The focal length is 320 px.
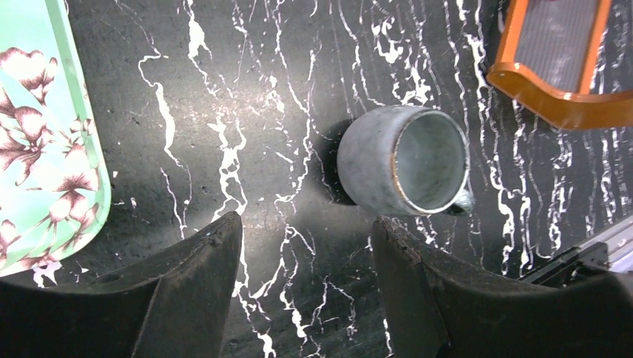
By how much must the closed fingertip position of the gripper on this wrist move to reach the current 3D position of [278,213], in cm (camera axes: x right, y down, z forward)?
(-2.6, 1.0, 13.7)

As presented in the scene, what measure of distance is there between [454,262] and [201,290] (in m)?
0.073

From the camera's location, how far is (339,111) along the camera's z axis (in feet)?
1.007

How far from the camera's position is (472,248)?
40.0 centimetres

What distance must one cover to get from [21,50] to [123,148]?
0.081 metres

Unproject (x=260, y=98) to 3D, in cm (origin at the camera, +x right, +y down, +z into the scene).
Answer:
(-4.2, -7.1, 27.4)

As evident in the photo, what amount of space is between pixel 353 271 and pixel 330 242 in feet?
0.138

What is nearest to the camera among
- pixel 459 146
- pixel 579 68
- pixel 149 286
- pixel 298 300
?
pixel 149 286

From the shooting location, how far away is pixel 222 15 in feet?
0.841

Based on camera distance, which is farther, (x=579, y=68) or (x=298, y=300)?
(x=579, y=68)

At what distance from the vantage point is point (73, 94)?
213mm

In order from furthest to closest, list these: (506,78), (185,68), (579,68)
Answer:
1. (579,68)
2. (506,78)
3. (185,68)

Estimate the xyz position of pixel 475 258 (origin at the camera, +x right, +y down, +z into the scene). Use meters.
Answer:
(0.207, 0.096, 0.402)

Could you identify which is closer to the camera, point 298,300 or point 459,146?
point 459,146

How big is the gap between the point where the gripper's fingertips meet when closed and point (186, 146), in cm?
14.6

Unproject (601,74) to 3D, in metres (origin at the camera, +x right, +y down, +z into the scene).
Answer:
(0.461, -0.170, 0.506)

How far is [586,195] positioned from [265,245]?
0.531 meters

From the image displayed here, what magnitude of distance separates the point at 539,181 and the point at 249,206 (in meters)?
0.415

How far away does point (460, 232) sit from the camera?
0.387m

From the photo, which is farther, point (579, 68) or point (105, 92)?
point (579, 68)

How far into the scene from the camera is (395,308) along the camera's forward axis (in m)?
0.107

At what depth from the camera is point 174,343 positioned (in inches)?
2.99

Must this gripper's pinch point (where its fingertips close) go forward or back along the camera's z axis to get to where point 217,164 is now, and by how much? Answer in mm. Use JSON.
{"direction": "forward", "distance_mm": 112}

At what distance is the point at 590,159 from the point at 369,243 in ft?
1.432

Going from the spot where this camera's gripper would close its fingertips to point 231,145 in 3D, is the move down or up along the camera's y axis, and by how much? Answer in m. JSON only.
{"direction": "up", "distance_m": 0.048}

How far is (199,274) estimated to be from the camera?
93mm

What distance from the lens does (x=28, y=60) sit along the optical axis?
0.665 ft
